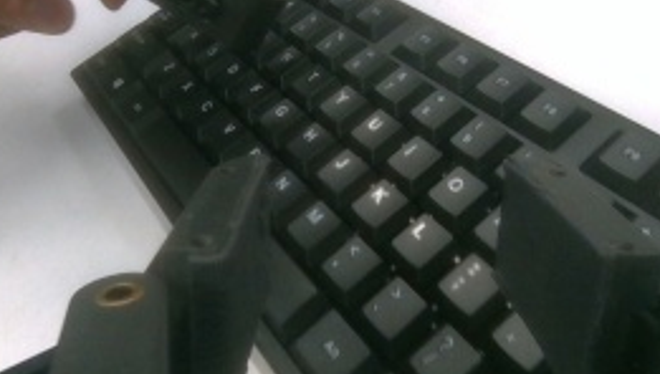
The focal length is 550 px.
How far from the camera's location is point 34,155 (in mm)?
260

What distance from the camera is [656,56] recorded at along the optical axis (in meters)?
0.20

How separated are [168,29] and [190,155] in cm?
8.6

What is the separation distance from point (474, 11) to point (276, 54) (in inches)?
3.59

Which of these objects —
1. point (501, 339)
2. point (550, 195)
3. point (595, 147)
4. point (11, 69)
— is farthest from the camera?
point (11, 69)

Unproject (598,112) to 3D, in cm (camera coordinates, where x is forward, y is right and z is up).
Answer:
(16.9, 8.4, 2.3)

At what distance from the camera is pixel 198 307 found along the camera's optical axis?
0.07 metres

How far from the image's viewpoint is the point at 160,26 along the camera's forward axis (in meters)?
0.26

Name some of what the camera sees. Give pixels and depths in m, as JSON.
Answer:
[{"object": "keyboard", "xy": [408, 170], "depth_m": 0.174}]

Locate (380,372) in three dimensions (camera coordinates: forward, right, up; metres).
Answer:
(0.143, 0.013, -0.047)

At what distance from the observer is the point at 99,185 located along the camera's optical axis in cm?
23.7

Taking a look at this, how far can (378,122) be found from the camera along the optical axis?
18.8cm

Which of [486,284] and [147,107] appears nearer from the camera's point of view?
[486,284]

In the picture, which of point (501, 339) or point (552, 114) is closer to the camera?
point (501, 339)

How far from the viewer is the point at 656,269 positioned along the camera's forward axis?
69mm

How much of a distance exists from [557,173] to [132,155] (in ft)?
0.58

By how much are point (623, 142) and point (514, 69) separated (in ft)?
0.14

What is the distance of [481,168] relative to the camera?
0.17 m
